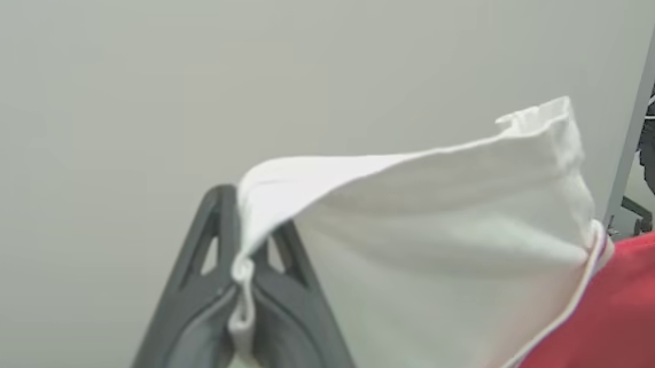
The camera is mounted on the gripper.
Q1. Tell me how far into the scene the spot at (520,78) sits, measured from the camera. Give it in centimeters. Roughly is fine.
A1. about 78 cm

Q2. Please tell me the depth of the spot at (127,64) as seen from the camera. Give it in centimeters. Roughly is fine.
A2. about 57 cm

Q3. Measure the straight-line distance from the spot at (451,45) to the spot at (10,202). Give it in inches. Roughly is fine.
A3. about 22 in

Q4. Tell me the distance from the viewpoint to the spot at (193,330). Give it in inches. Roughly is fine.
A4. about 3 in

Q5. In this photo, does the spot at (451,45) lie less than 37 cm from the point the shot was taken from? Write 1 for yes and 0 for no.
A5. 0

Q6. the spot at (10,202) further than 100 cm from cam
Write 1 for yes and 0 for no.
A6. 0

